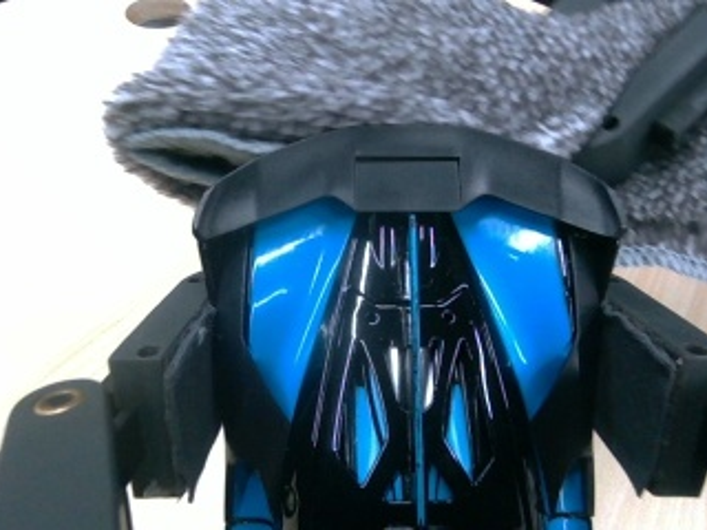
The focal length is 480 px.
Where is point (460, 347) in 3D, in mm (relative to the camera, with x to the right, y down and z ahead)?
(17, 13, 75)

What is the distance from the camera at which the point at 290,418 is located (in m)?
0.07

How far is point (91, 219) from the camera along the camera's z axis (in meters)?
0.24

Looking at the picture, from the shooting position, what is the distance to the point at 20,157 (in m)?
0.26

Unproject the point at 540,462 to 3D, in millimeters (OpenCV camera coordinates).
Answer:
(29, 31, 75)

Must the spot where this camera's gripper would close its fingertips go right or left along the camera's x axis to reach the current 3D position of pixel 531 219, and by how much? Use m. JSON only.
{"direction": "right", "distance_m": 0.019}

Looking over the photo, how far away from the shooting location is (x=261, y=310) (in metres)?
0.08

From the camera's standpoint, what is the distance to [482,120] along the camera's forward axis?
0.10 metres

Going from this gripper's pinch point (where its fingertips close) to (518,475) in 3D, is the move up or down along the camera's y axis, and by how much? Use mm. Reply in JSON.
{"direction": "down", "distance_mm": 26}

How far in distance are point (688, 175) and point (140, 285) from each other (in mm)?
213

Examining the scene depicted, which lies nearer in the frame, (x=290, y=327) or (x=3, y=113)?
(x=290, y=327)

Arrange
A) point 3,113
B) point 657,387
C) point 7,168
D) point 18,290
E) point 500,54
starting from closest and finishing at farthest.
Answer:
point 657,387, point 500,54, point 18,290, point 7,168, point 3,113

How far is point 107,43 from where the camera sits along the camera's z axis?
33.5cm

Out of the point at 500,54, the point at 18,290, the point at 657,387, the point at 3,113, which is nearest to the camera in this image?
the point at 657,387

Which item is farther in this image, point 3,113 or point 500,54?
point 3,113

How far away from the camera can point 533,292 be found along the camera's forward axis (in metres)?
0.07

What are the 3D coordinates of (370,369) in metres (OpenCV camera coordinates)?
(0.003, 0.016, 0.075)

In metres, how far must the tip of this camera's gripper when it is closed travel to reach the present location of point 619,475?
0.15

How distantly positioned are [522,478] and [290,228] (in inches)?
2.12

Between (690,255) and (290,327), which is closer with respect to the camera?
(290,327)

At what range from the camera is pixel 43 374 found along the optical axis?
0.20 metres

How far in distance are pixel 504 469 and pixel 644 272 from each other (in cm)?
22.9

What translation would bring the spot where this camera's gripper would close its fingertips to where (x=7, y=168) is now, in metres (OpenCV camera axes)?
(-0.198, -0.060, 0.145)

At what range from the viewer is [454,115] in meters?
0.10

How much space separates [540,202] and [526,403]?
0.104 ft

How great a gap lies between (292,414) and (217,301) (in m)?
0.02

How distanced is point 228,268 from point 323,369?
0.074ft
